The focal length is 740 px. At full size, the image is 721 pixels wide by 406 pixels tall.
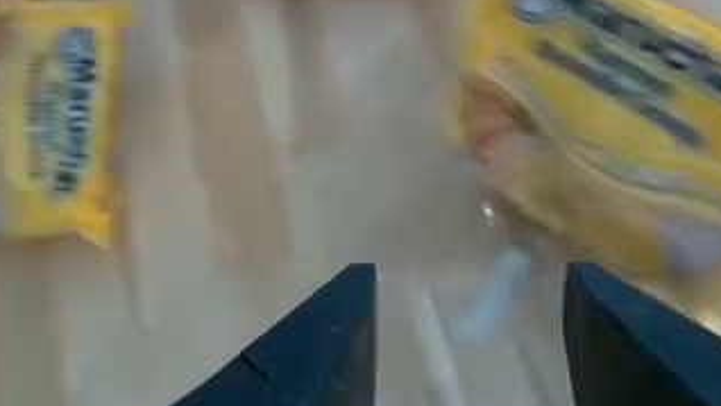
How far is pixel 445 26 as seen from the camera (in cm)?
37.3

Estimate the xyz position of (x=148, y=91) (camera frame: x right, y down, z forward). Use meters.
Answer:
(-0.121, -0.064, 0.429)

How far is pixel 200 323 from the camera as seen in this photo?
0.365m

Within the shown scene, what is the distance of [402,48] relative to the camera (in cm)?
37.8

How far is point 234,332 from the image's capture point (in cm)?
35.7

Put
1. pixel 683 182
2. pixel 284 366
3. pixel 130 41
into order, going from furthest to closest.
1. pixel 130 41
2. pixel 683 182
3. pixel 284 366

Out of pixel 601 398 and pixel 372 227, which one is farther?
pixel 372 227

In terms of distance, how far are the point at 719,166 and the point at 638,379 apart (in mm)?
164

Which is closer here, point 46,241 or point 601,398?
point 601,398

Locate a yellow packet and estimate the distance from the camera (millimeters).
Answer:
[660, 114], 229 millimeters

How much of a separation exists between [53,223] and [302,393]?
1.148ft

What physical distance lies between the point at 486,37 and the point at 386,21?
12.0cm

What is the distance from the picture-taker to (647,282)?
0.857ft

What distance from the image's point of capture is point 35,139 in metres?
0.387

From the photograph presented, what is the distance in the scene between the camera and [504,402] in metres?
0.301

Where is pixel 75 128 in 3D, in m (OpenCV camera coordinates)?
(-0.147, -0.039, 0.390)

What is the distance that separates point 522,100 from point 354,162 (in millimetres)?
110

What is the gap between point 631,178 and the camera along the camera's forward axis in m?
0.247
